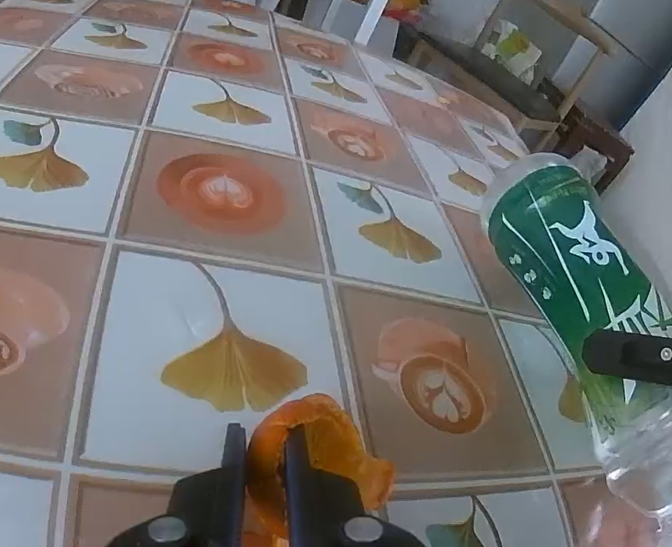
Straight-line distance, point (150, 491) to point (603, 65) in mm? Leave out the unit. 2284
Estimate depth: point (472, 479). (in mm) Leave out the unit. 173
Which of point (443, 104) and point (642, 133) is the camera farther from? point (642, 133)
